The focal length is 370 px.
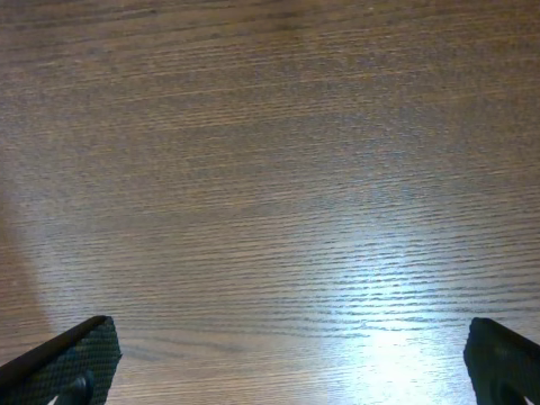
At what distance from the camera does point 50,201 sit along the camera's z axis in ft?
0.622

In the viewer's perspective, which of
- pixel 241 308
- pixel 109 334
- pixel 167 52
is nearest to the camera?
pixel 109 334

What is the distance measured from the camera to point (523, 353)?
70 mm

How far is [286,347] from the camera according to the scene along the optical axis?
0.220 meters

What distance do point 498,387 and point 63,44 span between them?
19.8cm

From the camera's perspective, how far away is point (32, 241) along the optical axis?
0.198 metres

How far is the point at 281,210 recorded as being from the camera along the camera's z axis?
0.619 feet

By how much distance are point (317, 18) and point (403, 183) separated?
0.290ft

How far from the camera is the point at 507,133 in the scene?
172mm

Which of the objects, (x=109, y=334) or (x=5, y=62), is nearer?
(x=109, y=334)

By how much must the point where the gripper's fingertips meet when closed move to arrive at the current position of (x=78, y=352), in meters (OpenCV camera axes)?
(-0.046, -0.002, -0.015)

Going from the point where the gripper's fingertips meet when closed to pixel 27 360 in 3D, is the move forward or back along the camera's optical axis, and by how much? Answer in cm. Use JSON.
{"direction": "back", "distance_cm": 2.5}

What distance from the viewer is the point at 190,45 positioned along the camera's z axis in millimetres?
162

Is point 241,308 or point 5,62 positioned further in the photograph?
point 241,308

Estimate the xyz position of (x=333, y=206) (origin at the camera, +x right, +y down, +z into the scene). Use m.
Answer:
(0.033, 0.002, 0.187)

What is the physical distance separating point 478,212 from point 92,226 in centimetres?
20.2

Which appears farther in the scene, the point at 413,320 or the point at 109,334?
the point at 413,320

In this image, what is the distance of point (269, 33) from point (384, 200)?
9.8 cm

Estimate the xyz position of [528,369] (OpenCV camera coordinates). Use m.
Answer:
(0.051, 0.033, 0.069)

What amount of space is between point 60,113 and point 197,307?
12.2 cm

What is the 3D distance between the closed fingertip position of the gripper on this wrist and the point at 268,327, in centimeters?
12.7

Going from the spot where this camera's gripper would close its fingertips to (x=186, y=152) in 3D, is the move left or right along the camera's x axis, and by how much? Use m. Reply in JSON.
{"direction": "left", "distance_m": 0.045}

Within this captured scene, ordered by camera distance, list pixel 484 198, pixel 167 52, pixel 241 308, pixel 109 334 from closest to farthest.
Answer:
pixel 109 334, pixel 167 52, pixel 484 198, pixel 241 308

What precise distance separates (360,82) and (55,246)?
0.177m

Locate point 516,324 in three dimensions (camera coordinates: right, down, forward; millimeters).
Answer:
(149, 74, 212)

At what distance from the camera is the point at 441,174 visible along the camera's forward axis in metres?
0.180

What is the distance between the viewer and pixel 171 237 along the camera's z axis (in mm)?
195
